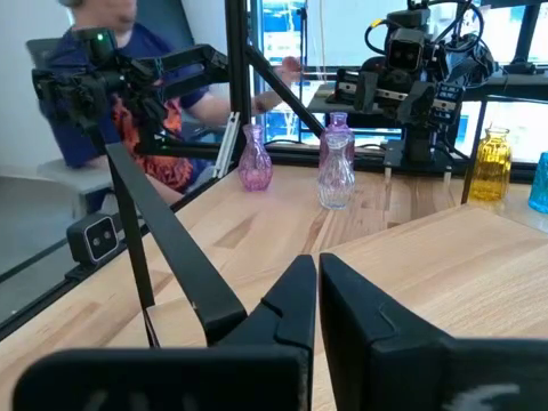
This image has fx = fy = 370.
### Which of these is closer to the viewer: the spot at x=167, y=335 or the spot at x=7, y=133?
spot at x=167, y=335

### How far is it from the spot at x=7, y=133 over to the spot at x=167, y=335 (cm)? Leave out the unit.
383.2

### The spot at x=291, y=144: more than 140 cm from the lens or not? True or false?
false

